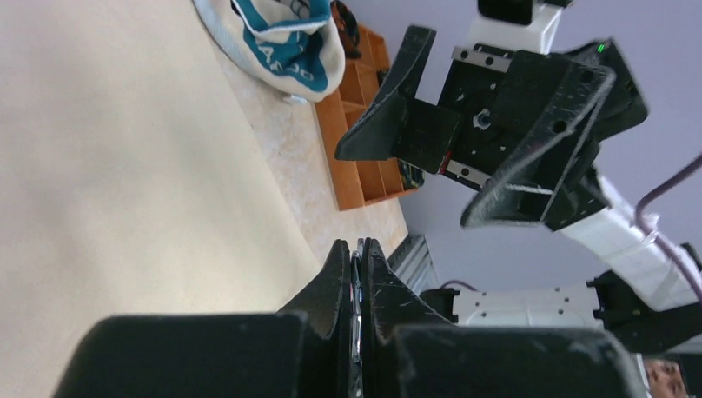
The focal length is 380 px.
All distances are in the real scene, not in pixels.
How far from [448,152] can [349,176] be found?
1.122ft

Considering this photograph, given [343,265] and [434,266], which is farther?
[434,266]

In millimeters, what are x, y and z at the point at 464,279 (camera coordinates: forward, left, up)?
(918, -280, -198)

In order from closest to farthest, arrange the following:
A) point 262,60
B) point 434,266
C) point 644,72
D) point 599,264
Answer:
point 262,60 < point 644,72 < point 599,264 < point 434,266

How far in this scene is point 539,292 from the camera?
0.520m

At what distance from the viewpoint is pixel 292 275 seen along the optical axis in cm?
50.2

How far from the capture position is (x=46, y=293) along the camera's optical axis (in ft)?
0.892

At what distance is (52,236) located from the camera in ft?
0.925

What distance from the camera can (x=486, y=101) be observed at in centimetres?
27.1

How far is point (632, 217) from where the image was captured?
0.372 metres

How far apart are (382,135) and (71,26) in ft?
0.936

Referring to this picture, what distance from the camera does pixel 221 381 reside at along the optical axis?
3.0 cm

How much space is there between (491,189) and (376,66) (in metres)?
0.648

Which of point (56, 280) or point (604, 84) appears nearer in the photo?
point (604, 84)

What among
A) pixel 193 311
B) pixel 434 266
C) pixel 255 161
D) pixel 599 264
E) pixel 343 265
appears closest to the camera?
pixel 343 265

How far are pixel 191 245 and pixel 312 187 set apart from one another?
23.4 centimetres

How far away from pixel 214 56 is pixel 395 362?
490mm

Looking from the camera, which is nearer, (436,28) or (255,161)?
(255,161)

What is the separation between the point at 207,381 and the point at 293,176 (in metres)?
0.524

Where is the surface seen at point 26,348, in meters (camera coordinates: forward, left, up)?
(0.257, 0.221, -0.102)

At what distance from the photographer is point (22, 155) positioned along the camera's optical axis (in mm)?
276

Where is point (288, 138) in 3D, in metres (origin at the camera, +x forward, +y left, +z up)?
(0.554, 0.091, 0.089)

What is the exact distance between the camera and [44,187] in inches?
11.18
